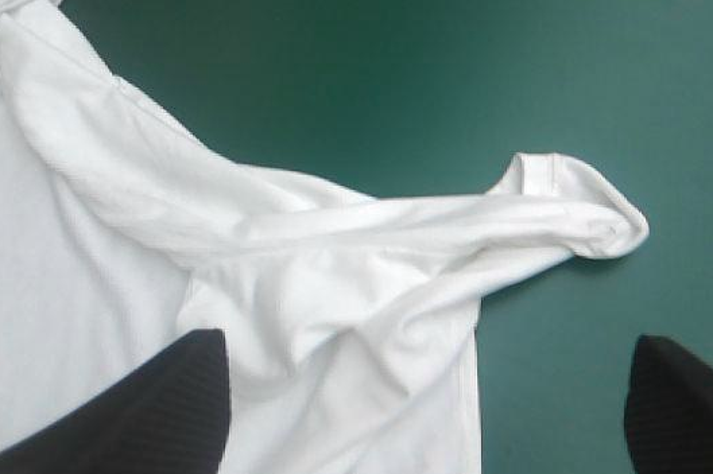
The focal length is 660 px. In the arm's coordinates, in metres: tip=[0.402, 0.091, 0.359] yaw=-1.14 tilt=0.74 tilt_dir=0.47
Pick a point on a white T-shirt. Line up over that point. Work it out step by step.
White T-shirt: at (136, 239)
Where the gripper would land: (433, 439)
Offset right in the picture ≈ -0.188 m
Offset up in the picture ≈ 0.116 m
Picture right, in the arm's axes = (cos(yaw), sin(yaw)) = (cos(-1.14), sin(-1.14)) = (0.418, -0.909)
Picture up, in the arm's axes = (-sin(yaw), cos(yaw)) = (0.909, 0.418)
Move = offset right · picture right + offset up · picture up = -0.188 · (0.418, -0.909) + 0.116 · (0.909, 0.418) = (0.027, 0.219) m
New position = tip + move = (0.402, 0.091) + (0.027, 0.219) = (0.429, 0.310) m
Length of the move = √(0.027² + 0.219²) = 0.221 m
Lined up before the move (within 0.02 m)? 0.221 ≥ 0.02, so no
